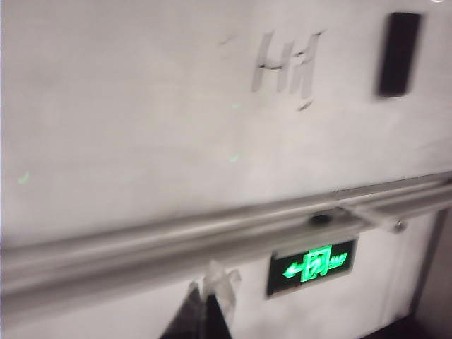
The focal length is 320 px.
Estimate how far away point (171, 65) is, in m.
0.356
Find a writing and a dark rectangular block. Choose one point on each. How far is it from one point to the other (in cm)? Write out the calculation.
Writing: pixel (286, 63), depth ≈ 42.9 cm
Dark rectangular block: pixel (399, 54), depth ≈ 50.0 cm
Gap across the image ≈ 19.1 cm
Depth gap = 50.0 - 42.9 = 7.1 cm
Straight-line distance = √(gap across the image² + depth gap²) = √(19.1² + 7.1²) = 20.4 cm
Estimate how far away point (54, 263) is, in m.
0.363
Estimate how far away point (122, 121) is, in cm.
35.3
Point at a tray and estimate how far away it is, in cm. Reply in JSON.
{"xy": [141, 254], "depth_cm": 41.3}
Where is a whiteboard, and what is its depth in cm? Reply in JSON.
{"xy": [141, 106], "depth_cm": 35.7}
